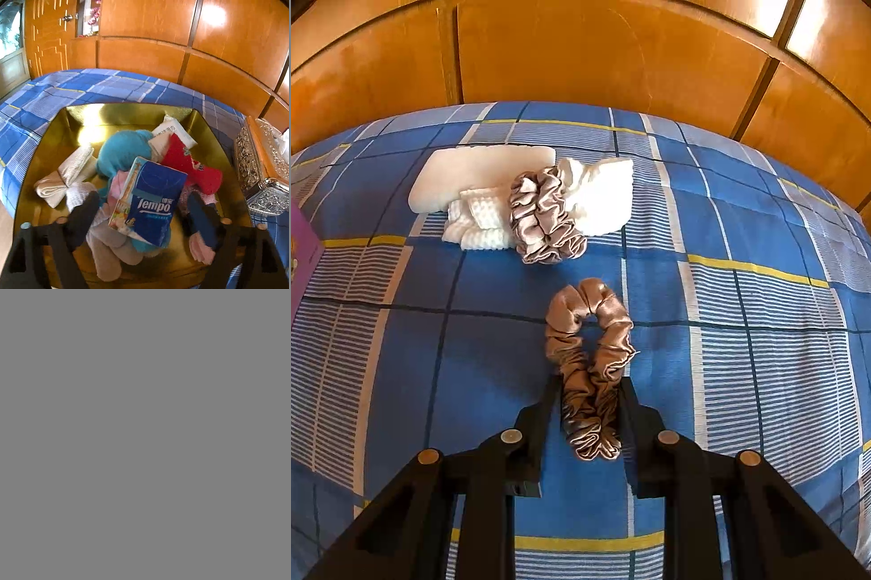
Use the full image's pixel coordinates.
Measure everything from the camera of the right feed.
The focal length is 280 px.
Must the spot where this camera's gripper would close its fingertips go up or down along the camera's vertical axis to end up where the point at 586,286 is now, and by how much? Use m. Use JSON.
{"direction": "up", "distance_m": 0.048}

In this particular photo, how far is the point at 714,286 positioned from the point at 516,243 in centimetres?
12.3

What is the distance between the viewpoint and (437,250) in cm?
15.1

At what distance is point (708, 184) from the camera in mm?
214

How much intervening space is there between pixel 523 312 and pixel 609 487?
0.310 feet

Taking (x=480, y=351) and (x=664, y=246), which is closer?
(x=480, y=351)

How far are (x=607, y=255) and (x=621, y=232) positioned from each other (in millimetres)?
22

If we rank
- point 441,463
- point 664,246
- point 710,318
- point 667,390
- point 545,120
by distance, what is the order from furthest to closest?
point 545,120
point 664,246
point 710,318
point 667,390
point 441,463

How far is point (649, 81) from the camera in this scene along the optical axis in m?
0.258

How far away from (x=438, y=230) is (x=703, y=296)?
17.1cm

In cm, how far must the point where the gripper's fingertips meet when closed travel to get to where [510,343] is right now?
4.5

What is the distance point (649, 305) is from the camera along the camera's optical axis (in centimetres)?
14.7

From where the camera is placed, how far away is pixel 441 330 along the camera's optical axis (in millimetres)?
127

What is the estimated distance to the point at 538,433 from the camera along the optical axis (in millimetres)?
75

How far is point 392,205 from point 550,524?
225 millimetres

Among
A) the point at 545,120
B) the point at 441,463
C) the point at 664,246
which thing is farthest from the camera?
the point at 545,120

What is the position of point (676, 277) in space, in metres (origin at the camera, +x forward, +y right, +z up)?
(0.159, 0.057, 0.008)

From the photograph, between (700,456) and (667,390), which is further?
(667,390)

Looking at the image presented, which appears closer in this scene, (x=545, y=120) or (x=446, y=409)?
(x=446, y=409)

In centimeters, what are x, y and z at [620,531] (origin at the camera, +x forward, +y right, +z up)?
(8.5, 1.7, -10.6)

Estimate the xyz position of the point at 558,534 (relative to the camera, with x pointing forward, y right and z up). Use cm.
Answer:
(8.3, -1.1, -10.5)

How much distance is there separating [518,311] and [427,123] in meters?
0.258

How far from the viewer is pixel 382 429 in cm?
9.6

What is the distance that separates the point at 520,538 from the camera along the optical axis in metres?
0.080

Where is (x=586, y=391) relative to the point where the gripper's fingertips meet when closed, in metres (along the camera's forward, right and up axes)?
(-0.021, -0.003, 0.006)

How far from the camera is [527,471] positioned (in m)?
0.061

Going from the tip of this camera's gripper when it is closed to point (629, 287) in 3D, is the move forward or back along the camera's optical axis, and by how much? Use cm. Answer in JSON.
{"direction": "forward", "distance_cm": 2.5}
